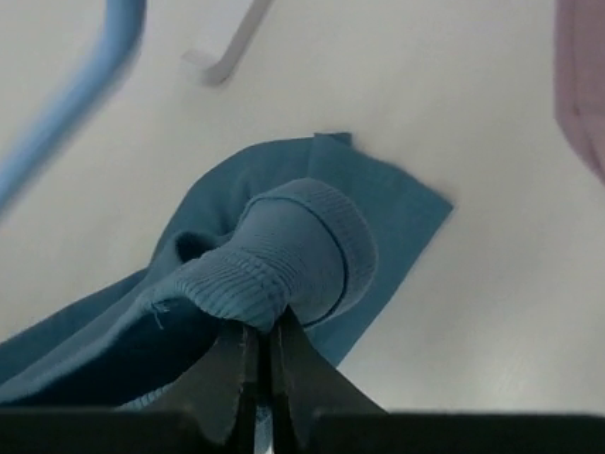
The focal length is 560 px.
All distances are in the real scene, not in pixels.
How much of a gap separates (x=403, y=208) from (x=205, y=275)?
272 millimetres

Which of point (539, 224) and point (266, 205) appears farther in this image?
point (539, 224)

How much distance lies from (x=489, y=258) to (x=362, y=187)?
96 millimetres

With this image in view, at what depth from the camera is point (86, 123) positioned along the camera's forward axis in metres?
0.465

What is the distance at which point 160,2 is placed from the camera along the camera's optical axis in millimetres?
462

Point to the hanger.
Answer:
(36,149)

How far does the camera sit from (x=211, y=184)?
1.382 feet

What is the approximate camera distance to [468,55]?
39.0cm

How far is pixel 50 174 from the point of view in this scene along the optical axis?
1.537ft

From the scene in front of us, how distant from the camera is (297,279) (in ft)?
0.464

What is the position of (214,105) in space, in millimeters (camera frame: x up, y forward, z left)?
(96, 436, 70)

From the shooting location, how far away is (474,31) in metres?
0.392

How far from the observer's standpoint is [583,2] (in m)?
0.371

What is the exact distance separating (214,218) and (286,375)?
329 mm

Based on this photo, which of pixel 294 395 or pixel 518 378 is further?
pixel 518 378

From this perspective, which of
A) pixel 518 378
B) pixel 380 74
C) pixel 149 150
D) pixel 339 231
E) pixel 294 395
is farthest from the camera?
pixel 149 150

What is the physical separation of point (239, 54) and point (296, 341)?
360mm

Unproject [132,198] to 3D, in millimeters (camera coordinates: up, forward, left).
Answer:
(23, 444, 139)
